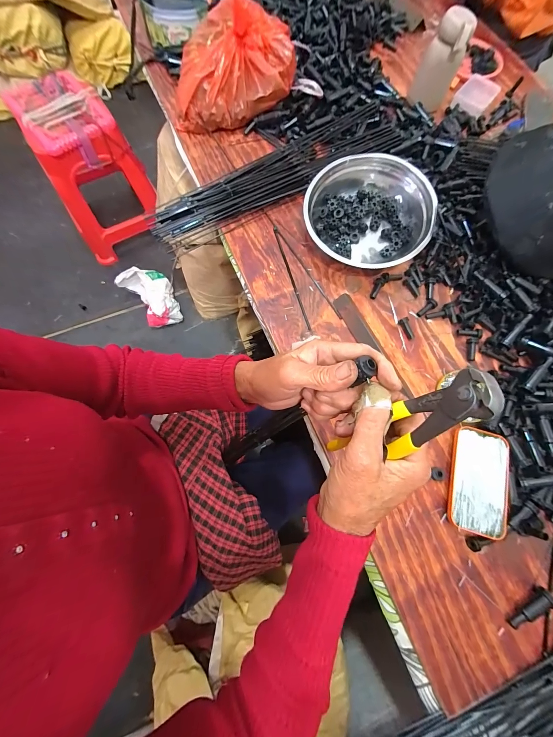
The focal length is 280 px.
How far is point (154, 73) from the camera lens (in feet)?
2.326

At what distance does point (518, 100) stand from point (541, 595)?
1.047m

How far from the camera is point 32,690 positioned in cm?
15.0

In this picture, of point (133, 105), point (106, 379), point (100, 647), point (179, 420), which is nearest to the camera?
point (100, 647)

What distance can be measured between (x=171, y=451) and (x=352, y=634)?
0.881 m

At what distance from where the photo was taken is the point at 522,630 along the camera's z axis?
15.23 inches

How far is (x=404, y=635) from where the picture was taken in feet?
1.283

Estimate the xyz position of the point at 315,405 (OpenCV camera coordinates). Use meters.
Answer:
(0.036, 0.035, 0.266)

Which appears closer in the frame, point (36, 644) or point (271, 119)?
point (36, 644)

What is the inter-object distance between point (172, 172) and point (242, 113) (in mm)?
385

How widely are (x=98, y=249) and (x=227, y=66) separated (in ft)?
3.361

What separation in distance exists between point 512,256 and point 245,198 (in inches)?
19.64

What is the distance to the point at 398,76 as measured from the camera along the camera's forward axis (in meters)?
0.736

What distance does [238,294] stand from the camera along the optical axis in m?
1.150

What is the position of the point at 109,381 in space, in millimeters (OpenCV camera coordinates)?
(-199, 16, 337)

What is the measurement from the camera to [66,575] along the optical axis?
192 mm

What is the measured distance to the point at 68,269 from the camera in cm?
132.1

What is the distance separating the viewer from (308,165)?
22.56 inches

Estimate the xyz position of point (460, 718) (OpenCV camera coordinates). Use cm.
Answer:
(22.8, 43.5, 35.5)

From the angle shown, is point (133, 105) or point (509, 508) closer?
point (509, 508)

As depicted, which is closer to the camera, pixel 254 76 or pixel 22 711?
pixel 22 711

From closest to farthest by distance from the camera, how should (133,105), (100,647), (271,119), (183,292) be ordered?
(100,647) → (271,119) → (183,292) → (133,105)

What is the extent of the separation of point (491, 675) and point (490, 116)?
1.060 meters
